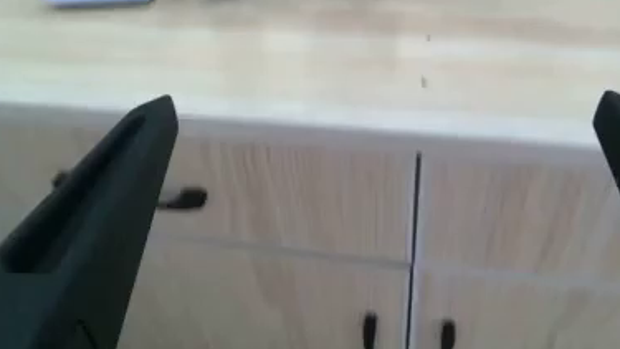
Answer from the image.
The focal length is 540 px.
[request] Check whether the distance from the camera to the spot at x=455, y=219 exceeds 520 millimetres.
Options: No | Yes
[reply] No
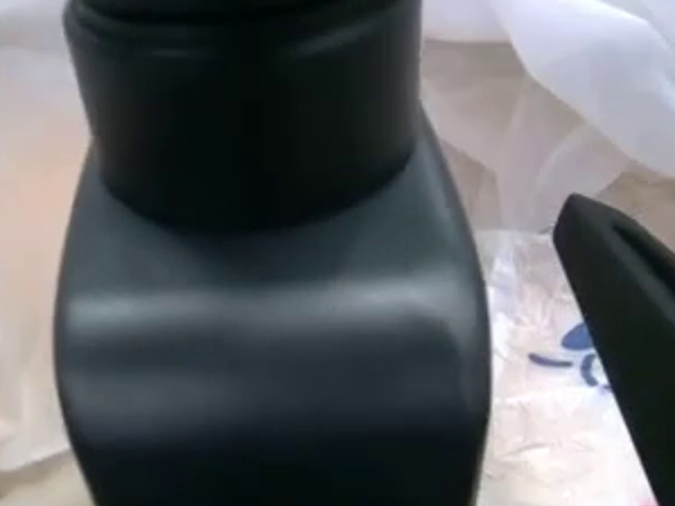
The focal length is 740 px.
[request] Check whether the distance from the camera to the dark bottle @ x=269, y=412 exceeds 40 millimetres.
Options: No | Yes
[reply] Yes
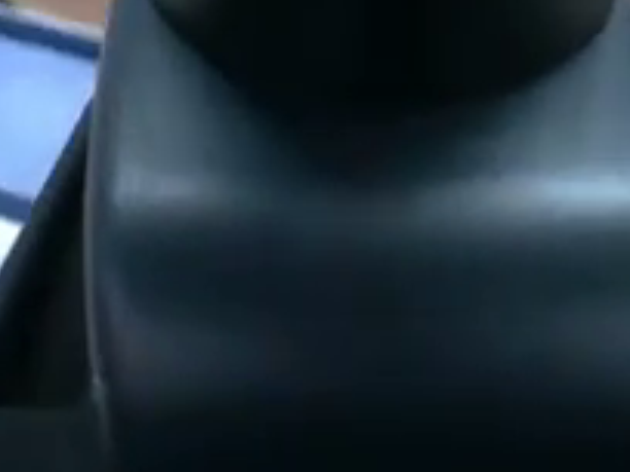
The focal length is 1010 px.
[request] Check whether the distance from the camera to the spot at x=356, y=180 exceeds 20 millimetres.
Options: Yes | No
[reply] Yes
